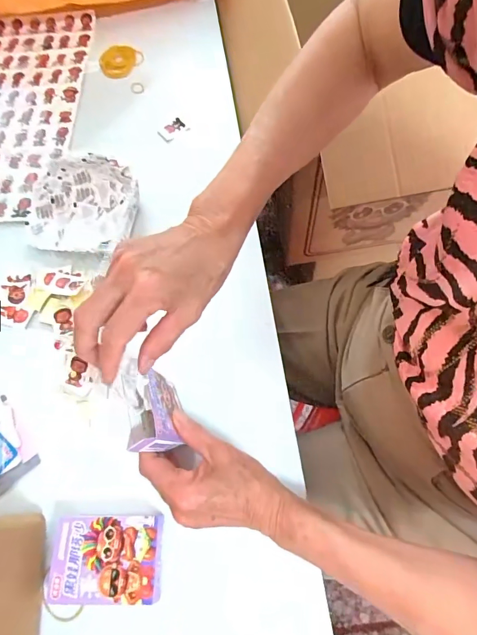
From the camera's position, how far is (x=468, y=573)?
0.269m

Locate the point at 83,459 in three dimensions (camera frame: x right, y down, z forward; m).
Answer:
(-0.154, 0.141, 0.395)

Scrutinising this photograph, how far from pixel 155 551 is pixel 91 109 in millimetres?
577

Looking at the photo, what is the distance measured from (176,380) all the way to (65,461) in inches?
5.73

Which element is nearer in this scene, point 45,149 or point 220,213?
point 220,213

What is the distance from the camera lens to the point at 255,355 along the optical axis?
49.7cm

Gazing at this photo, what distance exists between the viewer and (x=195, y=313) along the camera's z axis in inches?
11.67

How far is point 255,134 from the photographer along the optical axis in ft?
1.025

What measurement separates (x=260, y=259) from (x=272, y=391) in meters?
0.164

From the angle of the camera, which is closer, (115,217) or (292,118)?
(292,118)

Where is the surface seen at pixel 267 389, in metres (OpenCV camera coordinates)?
(0.035, 0.088, 0.481)

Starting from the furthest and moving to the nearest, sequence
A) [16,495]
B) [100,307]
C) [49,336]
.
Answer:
[49,336]
[16,495]
[100,307]

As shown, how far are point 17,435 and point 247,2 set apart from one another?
79.6 centimetres

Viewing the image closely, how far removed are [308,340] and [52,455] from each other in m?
0.335

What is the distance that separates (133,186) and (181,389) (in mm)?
254

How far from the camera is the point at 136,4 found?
0.632 meters

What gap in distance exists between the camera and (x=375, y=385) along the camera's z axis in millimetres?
387

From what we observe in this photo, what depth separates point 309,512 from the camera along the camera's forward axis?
12.42 inches

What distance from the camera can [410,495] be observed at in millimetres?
412

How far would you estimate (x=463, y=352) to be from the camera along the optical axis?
288 millimetres

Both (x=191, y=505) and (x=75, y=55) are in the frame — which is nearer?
(x=191, y=505)

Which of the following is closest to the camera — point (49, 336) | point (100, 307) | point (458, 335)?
point (100, 307)

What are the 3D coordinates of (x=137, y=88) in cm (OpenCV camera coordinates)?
(-15.0, -34.2, 59.1)
